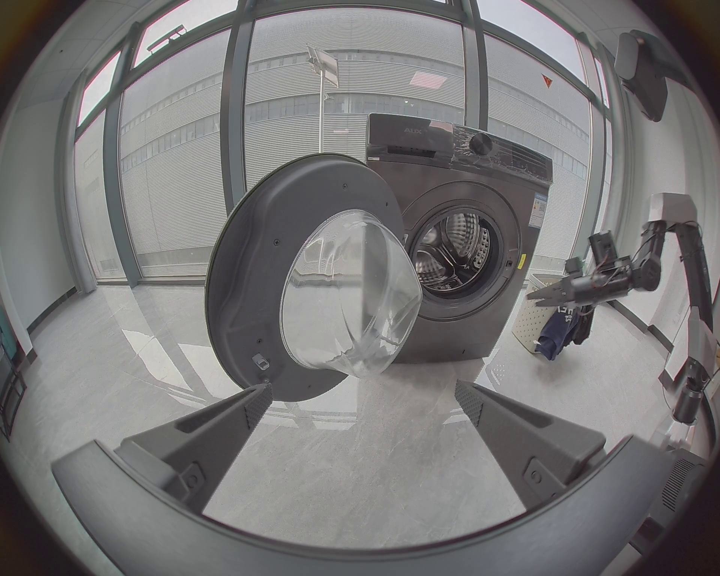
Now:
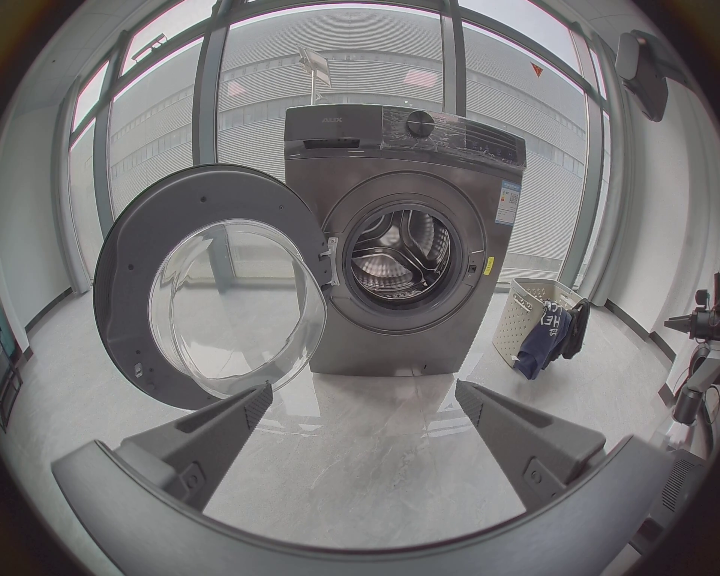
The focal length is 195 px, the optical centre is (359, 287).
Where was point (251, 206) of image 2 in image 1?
[371, 200]
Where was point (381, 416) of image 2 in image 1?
[431, 397]
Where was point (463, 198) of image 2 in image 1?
[507, 205]
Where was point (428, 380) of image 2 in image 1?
[464, 364]
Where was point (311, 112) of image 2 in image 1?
[393, 121]
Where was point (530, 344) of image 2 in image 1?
[549, 330]
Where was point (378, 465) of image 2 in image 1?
[437, 440]
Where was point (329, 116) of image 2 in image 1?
[410, 127]
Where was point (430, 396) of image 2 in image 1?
[468, 378]
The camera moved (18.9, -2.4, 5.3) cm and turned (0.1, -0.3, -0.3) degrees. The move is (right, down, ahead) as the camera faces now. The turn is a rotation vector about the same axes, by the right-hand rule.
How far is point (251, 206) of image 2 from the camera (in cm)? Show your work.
In image 1: (371, 200)
Lens distortion: too large to triangulate
Depth by eye ~ 26.5 cm
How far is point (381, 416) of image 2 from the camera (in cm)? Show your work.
In image 1: (431, 397)
Lens distortion: too large to triangulate
Depth by eye ~ 57.5 cm
